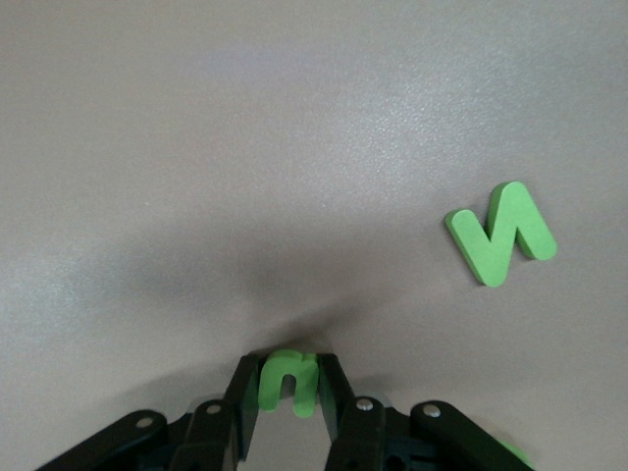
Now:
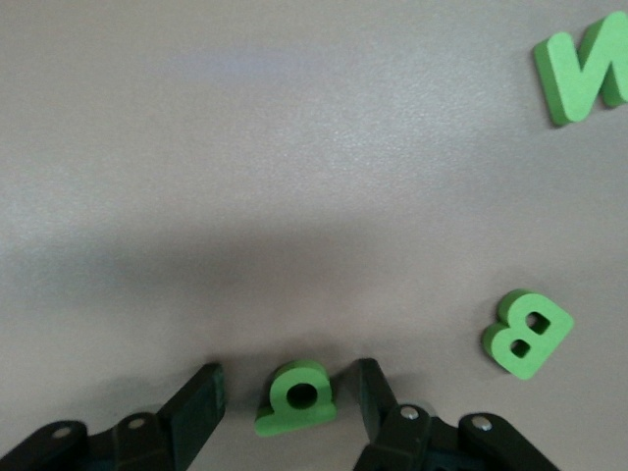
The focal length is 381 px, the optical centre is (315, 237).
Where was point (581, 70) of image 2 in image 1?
[489, 240]
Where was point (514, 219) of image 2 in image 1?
[457, 374]
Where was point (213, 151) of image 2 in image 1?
[173, 359]
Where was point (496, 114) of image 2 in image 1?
[419, 284]
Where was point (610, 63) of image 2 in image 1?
[517, 228]
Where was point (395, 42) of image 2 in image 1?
[312, 239]
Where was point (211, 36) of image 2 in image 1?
[152, 265]
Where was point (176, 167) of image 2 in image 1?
[145, 376]
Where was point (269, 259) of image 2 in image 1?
hidden
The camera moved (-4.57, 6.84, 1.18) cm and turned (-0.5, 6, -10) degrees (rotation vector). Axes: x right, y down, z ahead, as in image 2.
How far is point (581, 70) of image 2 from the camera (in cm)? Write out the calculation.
Same point in image 1: (489, 240)
Lens distortion: small
Corrected for the turn = (489, 240) rotated by (0.5, -6, 10) degrees = (440, 262)
Parallax in y = 262 - 70 = 192 px
Pixels from centre = 262 - 237 = 25 px
Depth = (focal length * move down - pixels from centre * move ahead) / parallax = (381 * 6.84 - 25 * 1.18) / 192 = (2606.04 - 29.5) / 192 = 2576.54 / 192 = 13.4 cm
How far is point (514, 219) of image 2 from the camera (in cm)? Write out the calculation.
Same point in image 1: (457, 374)
Lens distortion: small
Corrected for the turn = (457, 374) rotated by (0.5, -6, 10) degrees = (388, 385)
Parallax in y = 385 - 219 = 166 px
Pixels from centre = 385 - 237 = 148 px
Depth = (focal length * move down - pixels from centre * move ahead) / parallax = (381 * 6.84 - 148 * 1.18) / 166 = (2606.04 - 174.64) / 166 = 2431.4 / 166 = 14.6 cm
